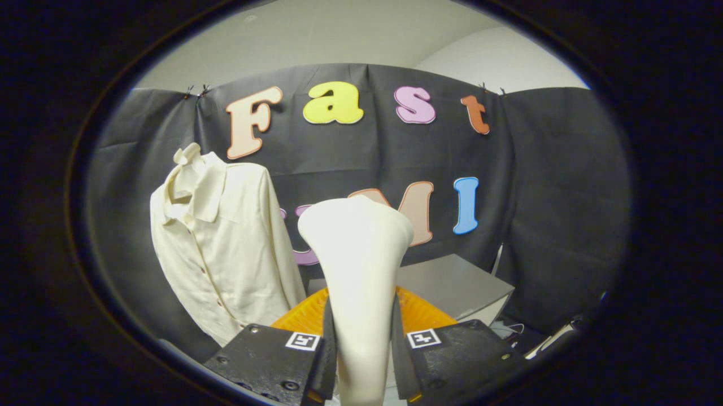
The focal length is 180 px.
If you measured straight from the grey table seen at (452, 285) to pixel (405, 79) with a ruler, what would you get?
A. 302 cm
B. 156 cm
C. 81 cm
C. 81 cm
For this image, determine the depth of pixel (326, 336).
A. 7 cm
B. 3 cm
A. 7 cm
For this image, determine the depth of the grey table seen at (452, 285).
A. 39 cm
B. 10 cm
C. 20 cm
A. 39 cm
